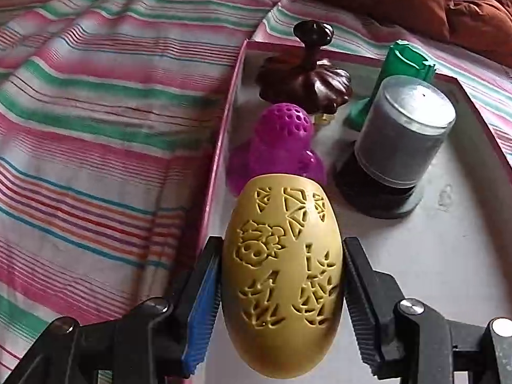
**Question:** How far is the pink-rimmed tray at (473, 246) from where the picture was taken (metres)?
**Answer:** 0.167 m.

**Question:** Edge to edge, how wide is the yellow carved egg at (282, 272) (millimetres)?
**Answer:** 38 mm.

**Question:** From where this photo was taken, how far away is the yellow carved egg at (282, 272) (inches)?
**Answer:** 3.5 in.

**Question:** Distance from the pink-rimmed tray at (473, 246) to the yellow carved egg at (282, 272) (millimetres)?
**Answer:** 141 mm.

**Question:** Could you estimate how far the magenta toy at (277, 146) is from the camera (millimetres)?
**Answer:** 156 mm.

